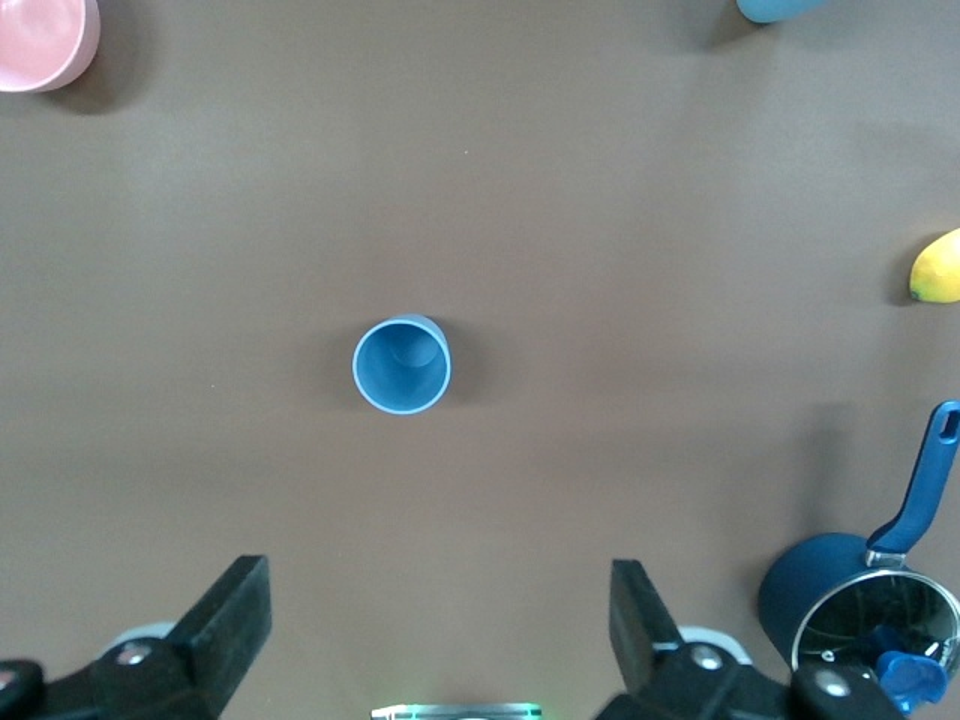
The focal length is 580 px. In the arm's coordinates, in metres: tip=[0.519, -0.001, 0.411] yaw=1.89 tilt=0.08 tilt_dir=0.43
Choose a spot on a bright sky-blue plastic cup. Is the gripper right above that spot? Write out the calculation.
Bright sky-blue plastic cup: at (401, 359)
Where the gripper would land: (464, 342)
Offset right in the picture ≈ -0.062 m
Offset up in the picture ≈ -0.015 m
Picture right, in the arm's axes = (cos(yaw), sin(yaw)) = (cos(1.89), sin(1.89)) = (-0.314, 0.949)
Picture up, in the arm's axes = (-sin(yaw), cos(yaw)) = (-0.949, -0.314)
Move = offset right * picture right + offset up * picture up = -0.062 * (-0.314, 0.949) + (-0.015) * (-0.949, -0.314) = (0.034, -0.054) m
Target = tip + move = (0.519, -0.001) + (0.034, -0.054) = (0.553, -0.055) m
Distance to move = sqrt(0.034^2 + (-0.054)^2) = 0.064 m
Lined up (within 0.02 m)? 0.064 >= 0.02, so no
